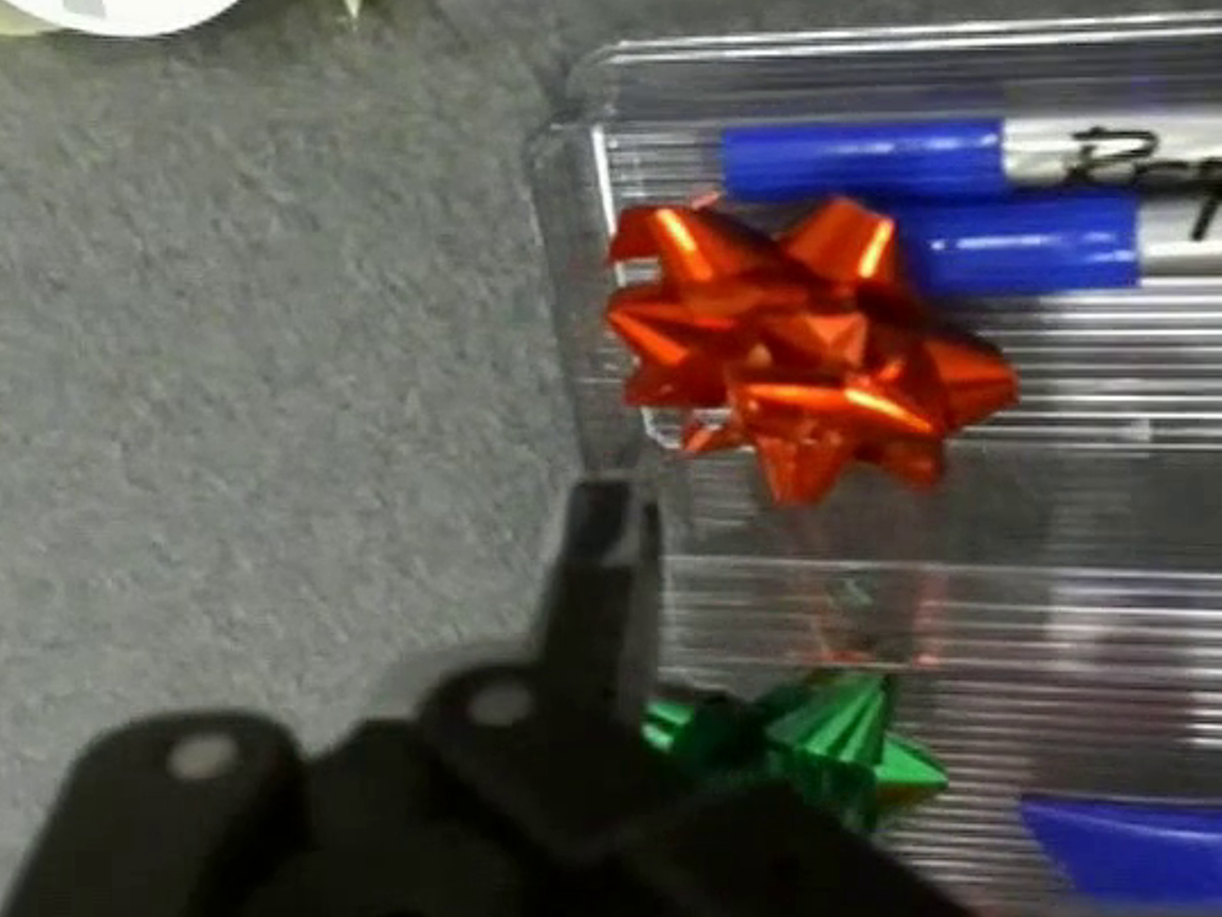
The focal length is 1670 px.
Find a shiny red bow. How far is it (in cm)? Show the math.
Pixel: (815, 349)
Opposite edges: (632, 358), (994, 349)
Size in pixels = √((994 − 632)² + (358 − 349)²) = 362 px
Real size ≈ 5.8 cm
Depth = focal length × real size / size in pixels = 1670 × 5.8 / 362 = 26.8 cm
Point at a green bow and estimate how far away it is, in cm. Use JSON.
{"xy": [829, 745], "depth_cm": 27.7}
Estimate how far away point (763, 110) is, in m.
0.277
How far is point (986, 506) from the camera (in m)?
0.297
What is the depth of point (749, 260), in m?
0.259
